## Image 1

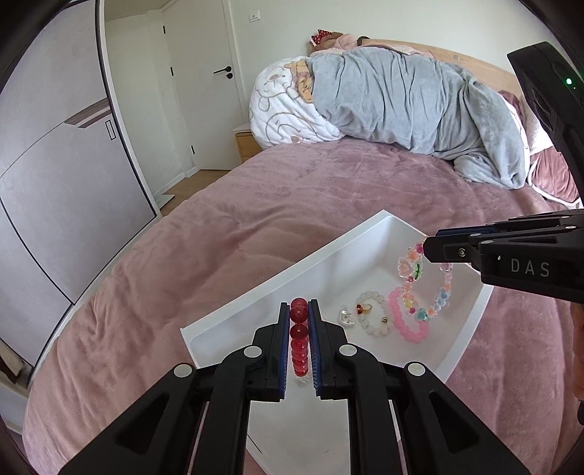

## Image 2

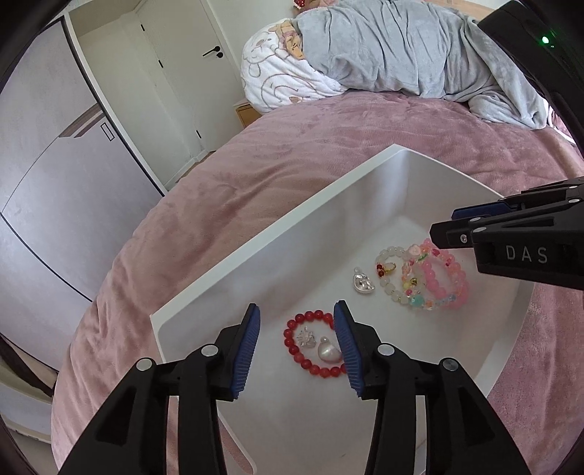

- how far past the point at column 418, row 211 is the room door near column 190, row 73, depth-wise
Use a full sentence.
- Subtracting the depth of the point at column 418, row 211 from that of the room door near column 190, row 73 gives 111.8 cm.
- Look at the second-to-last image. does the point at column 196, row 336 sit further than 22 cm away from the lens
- nope
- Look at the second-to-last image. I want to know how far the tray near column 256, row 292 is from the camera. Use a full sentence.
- The estimated depth of the tray near column 256, row 292 from the camera is 20.8 cm.
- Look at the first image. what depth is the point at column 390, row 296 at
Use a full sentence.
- The point at column 390, row 296 appears at a camera distance of 30.2 cm.
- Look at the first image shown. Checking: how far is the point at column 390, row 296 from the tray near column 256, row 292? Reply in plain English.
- Straight-line distance, the point at column 390, row 296 to the tray near column 256, row 292: 20.0 cm.
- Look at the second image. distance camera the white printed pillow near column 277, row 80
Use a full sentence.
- The camera depth at the white printed pillow near column 277, row 80 is 58.8 cm.
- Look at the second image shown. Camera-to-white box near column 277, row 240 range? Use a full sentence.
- Along the camera's viewing axis, the white box near column 277, row 240 is 16.4 cm out.
